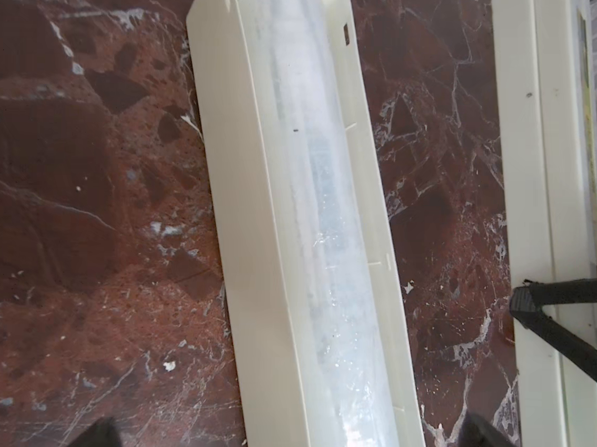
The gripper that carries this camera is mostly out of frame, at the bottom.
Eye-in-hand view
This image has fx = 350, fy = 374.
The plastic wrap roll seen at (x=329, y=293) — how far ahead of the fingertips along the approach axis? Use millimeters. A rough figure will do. 80
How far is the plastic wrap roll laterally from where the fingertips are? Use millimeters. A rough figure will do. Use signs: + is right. 21
